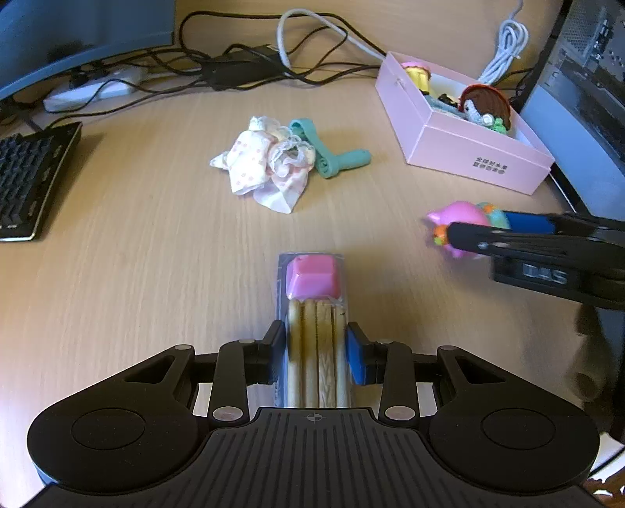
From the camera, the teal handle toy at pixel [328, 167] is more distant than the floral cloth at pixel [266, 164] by 0.036 m.
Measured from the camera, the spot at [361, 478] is 0.043 m away.
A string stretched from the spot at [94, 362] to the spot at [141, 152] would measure 0.207 m.
